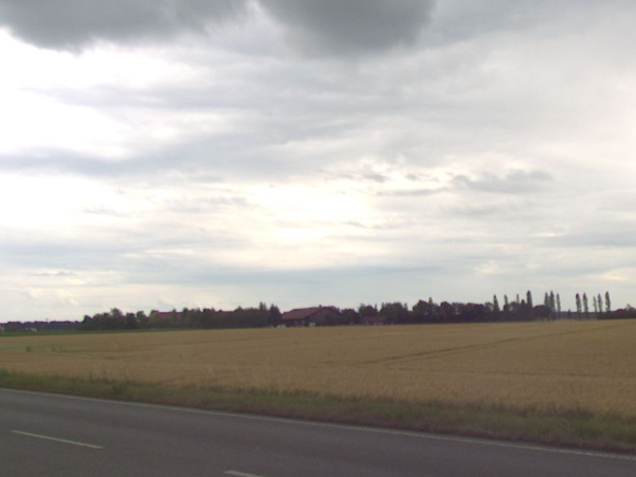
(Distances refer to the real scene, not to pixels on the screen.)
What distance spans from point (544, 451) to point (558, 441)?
0.63 meters

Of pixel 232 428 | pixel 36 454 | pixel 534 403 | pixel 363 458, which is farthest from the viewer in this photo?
pixel 534 403

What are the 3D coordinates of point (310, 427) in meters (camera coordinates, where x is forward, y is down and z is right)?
(13.14, 3.06, -0.12)

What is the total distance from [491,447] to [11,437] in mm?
7331

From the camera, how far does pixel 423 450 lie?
33.2ft

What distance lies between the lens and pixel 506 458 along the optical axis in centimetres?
932

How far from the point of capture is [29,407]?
1852cm

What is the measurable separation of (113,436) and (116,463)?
2970mm

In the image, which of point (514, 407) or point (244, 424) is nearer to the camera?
point (244, 424)

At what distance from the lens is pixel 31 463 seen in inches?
381

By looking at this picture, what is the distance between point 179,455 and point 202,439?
1.72 metres

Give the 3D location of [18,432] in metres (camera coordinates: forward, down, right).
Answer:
(13.23, 3.06, -4.78)

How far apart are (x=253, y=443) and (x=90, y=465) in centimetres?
241

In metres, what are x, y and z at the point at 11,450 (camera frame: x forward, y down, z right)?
(11.19, 2.82, -4.14)

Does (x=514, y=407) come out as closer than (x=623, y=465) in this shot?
No

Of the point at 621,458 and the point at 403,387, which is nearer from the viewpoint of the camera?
the point at 621,458

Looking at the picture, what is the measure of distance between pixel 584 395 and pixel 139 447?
10.0 meters

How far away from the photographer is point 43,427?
13.9 meters

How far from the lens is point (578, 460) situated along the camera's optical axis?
8901 mm

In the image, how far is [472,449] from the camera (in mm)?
10117

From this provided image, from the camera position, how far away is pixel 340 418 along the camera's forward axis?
13618 mm

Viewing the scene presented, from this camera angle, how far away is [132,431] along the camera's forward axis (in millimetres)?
13006

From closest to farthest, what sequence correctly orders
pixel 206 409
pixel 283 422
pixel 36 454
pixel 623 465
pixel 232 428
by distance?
pixel 623 465 < pixel 36 454 < pixel 232 428 < pixel 283 422 < pixel 206 409
